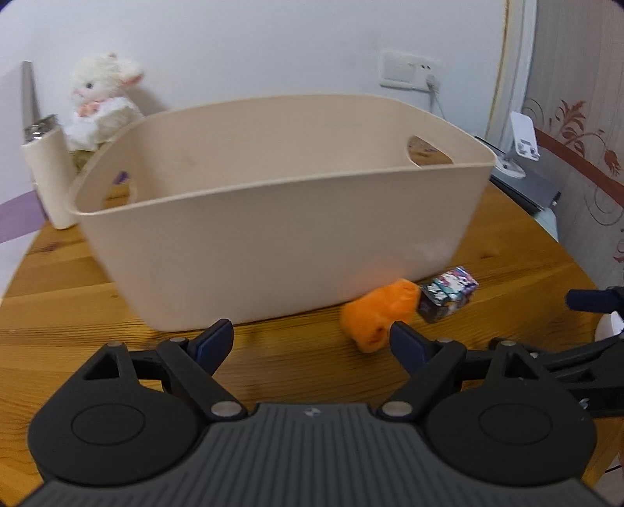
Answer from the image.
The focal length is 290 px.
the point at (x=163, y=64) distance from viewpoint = 42.5 centimeters
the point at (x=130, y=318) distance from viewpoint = 20.3 centimeters
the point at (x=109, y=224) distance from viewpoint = 11.0 centimeters
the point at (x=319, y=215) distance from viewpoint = 14.4 centimeters
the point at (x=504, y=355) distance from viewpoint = 7.9 centimeters
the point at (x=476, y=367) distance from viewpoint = 8.4 centimeters
